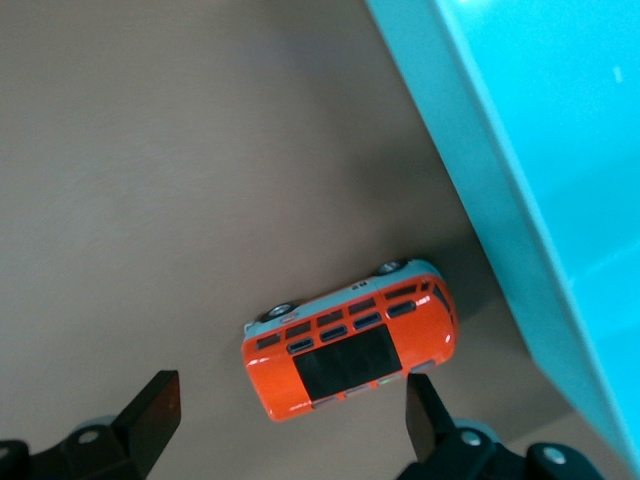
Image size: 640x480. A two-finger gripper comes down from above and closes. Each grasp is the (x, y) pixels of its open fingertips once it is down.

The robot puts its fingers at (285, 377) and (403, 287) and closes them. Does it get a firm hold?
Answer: No

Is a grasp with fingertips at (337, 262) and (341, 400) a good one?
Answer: Yes

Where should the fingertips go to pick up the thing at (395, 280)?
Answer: [[312, 266], [371, 394]]

